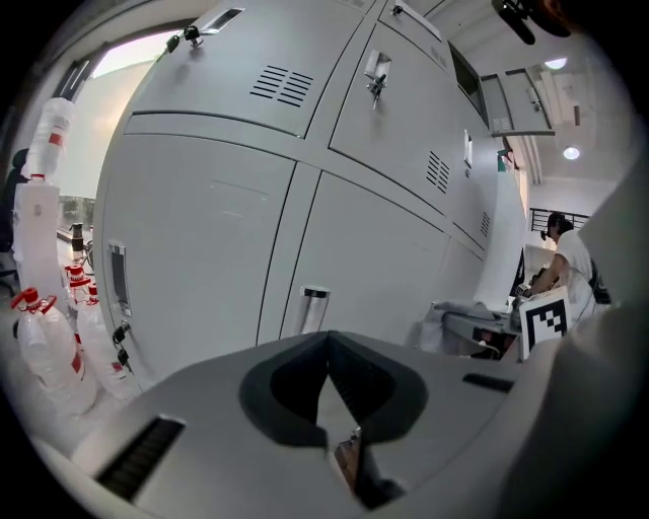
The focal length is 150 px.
Input: Give the depth of the point at x=380, y=221 relative to the camera.
Output: Roughly 8.2 inches from the viewpoint.
Input: What's the depth of the point at x=187, y=262 in this frame?
Output: Depth: 5.6 inches.
Input: Is it the case that the point at x=333, y=177 is closer to the camera than the point at x=422, y=288? (yes/no)
Output: yes
Input: does the point at x=368, y=221 exceed 5.6 inches in distance from the camera
(yes/no)
Output: yes
Input: What's the distance from my viewpoint to the point at x=295, y=207?
Output: It's 6.7 inches away.
Input: What depth does the camera see the point at x=266, y=200 at?
Output: Close to 6.2 inches.
Input: How far would I have to move to get from the point at x=295, y=207 to the point at x=380, y=221 in a straight line?
Output: 4.7 inches or so.
